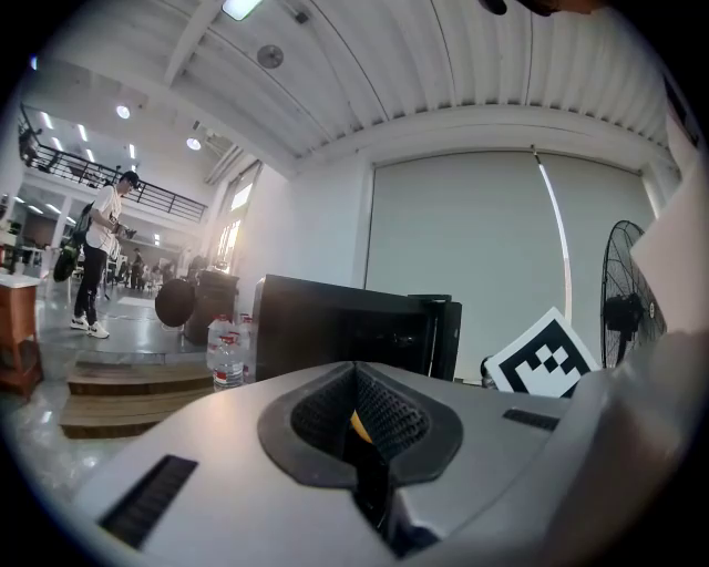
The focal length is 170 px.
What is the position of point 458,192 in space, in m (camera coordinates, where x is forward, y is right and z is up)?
(1.381, 1.001, 0.882)

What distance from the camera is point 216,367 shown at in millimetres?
1091

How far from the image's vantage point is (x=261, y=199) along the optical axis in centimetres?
270.4

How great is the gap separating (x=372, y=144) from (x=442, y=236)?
4.476 ft

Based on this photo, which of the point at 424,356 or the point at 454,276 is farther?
the point at 454,276

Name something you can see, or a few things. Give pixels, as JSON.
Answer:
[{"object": "person", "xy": [102, 254]}, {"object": "fridge", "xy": [342, 328]}]

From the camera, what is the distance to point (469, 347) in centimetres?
119.4

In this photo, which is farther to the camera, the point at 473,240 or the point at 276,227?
the point at 276,227

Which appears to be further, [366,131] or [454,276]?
[366,131]

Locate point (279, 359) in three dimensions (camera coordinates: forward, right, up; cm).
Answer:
(19.6, -9.9, -10.1)

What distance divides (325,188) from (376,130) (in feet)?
3.10

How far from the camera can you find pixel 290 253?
6.637 feet

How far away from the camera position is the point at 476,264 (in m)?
1.25

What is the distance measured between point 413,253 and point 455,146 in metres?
1.33

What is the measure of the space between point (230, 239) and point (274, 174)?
7.722 ft

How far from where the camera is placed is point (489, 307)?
3.819ft

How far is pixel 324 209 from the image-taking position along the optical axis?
6.073 feet

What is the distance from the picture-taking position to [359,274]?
1642mm
